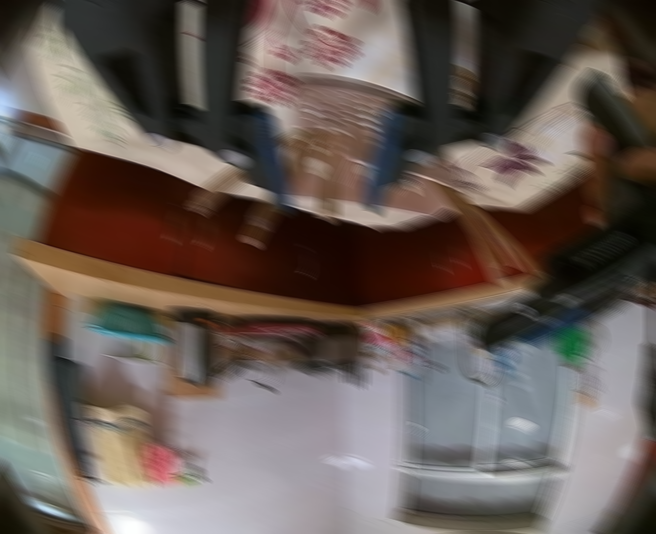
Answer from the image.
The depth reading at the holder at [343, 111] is 0.224 m.
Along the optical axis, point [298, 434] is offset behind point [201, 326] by 0.631 m.
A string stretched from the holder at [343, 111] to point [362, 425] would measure 1.800 m.
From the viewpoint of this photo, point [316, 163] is 0.264 m away.
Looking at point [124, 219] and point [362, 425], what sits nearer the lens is point [124, 219].
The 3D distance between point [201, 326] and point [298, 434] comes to 1.058 m.
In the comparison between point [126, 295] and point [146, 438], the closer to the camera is point [126, 295].
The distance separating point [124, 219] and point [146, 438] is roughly 0.871 m.
